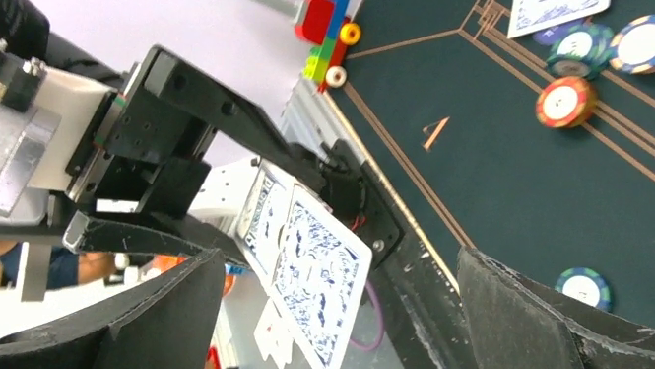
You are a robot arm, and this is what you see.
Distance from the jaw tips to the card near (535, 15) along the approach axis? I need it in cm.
31.3
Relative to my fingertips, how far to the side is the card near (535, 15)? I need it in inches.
right 7.2
